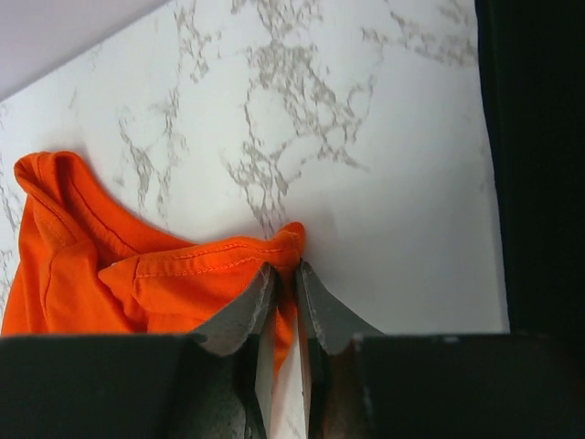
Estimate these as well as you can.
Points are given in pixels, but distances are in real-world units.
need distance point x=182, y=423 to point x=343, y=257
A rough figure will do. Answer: about 113 mm
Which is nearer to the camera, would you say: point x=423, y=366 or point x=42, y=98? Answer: point x=423, y=366
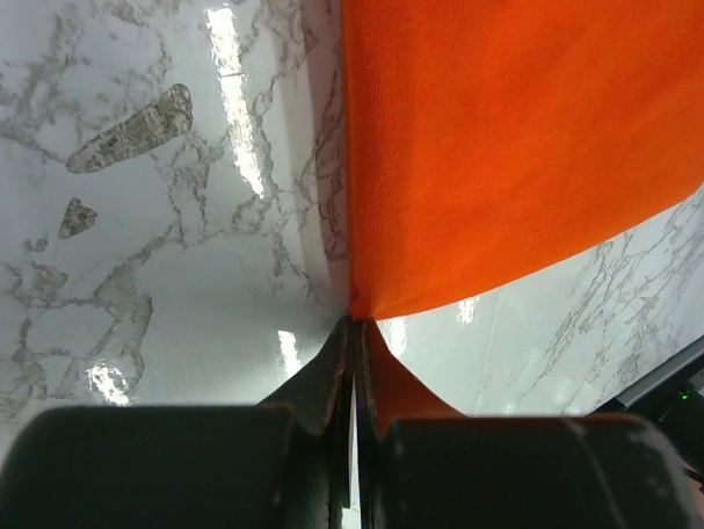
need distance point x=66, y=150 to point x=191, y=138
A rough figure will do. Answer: about 23 mm
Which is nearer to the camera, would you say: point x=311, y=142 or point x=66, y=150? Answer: point x=66, y=150
